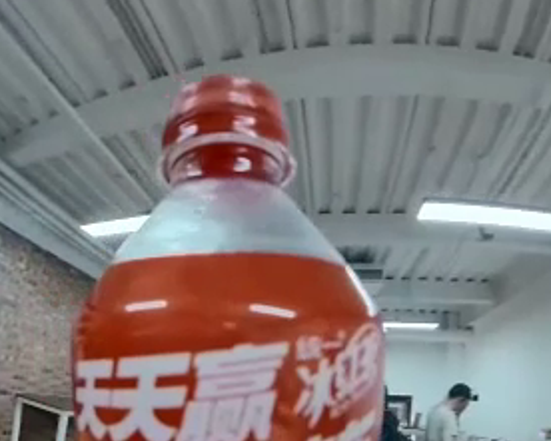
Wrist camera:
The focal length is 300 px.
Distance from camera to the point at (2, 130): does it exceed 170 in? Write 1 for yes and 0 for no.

0

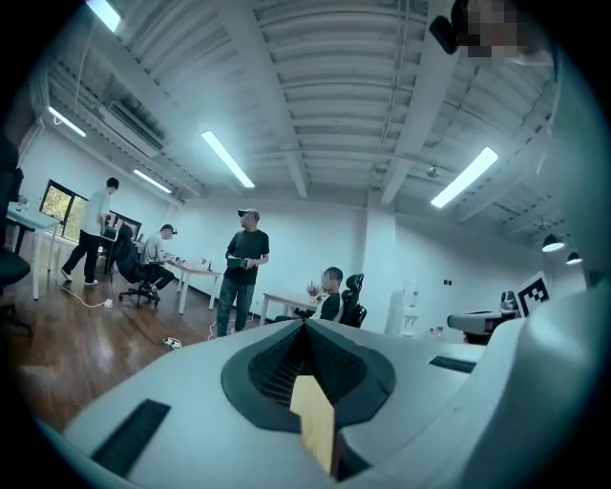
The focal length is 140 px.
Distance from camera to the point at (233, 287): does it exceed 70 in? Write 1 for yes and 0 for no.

0

